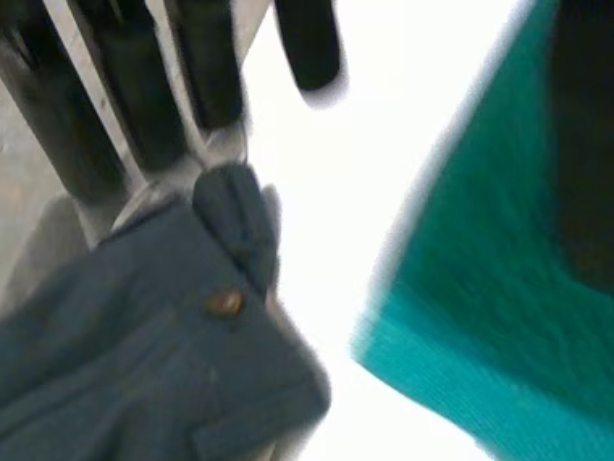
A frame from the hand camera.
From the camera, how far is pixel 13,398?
Approximately 279 mm.
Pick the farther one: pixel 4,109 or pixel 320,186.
Pixel 4,109.
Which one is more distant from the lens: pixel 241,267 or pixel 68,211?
Pixel 68,211.
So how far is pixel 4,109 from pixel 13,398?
Approximately 343 mm.
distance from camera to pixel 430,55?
Approximately 299 mm.
